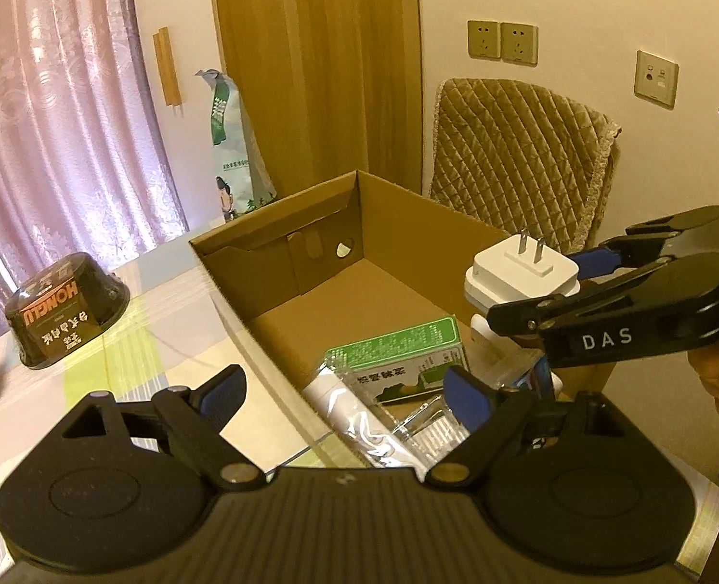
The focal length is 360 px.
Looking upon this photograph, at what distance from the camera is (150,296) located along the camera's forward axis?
0.456 meters

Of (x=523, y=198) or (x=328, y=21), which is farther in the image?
(x=523, y=198)

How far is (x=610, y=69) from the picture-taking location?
43.9 cm

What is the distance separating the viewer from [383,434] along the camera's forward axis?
0.234 m

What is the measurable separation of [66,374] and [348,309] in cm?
38.4

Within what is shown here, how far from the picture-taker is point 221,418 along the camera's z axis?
0.112m

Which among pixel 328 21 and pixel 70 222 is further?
pixel 70 222

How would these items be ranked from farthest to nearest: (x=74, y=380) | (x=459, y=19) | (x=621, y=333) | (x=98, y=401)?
(x=459, y=19), (x=74, y=380), (x=621, y=333), (x=98, y=401)

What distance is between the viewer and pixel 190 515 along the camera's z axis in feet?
0.151

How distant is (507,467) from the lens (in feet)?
0.196

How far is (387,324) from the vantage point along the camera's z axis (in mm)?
396

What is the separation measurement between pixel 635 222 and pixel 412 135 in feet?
1.906

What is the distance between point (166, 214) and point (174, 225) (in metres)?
0.059

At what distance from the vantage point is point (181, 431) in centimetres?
7.1

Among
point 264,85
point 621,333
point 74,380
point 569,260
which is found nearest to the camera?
point 621,333

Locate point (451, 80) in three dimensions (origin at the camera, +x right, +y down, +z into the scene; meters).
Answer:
(0.210, -0.472, 0.687)

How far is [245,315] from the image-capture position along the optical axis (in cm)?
40.1

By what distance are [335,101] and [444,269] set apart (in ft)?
1.599

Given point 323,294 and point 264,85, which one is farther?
point 264,85

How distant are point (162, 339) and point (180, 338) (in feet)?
0.089

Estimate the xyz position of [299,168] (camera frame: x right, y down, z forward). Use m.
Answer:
(-0.120, -0.250, 0.690)

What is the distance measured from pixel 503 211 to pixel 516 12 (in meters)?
0.442

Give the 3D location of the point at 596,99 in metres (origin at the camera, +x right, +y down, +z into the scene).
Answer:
(0.455, -0.358, 0.498)
